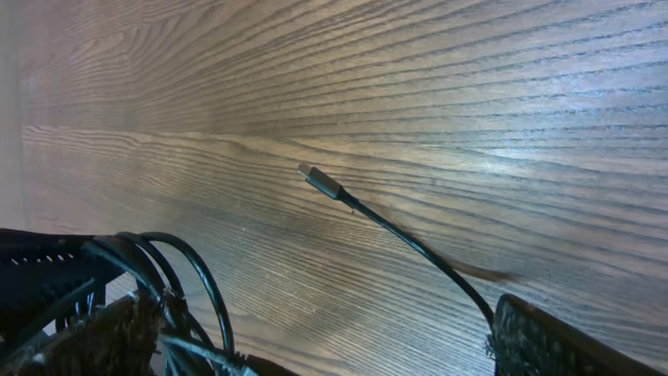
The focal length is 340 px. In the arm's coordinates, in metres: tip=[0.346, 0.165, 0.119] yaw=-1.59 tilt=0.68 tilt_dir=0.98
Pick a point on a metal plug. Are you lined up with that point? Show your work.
Metal plug: pixel (318, 180)
Where the gripper would land if lowered vertically: (452, 231)
Error right in the picture ≈ -0.098 m
Error up in the picture ≈ 0.026 m
Picture right, in the arm's axes = (cos(yaw), sin(yaw)) = (cos(-1.59), sin(-1.59)) = (-0.019, -1.000)
Picture up, in the arm's axes = (-sin(yaw), cos(yaw)) = (1.000, -0.019)
Move = error right · picture right + error up · picture up = -0.098 · (-0.019, -1.000) + 0.026 · (1.000, -0.019) = (0.028, 0.098) m
New position = tip + move = (0.346, 0.165) + (0.028, 0.098) = (0.374, 0.263) m
Distance to move = √(0.028² + 0.098²) = 0.102 m
Lined up (within 0.02 m)? 0.102 ≥ 0.02, so no
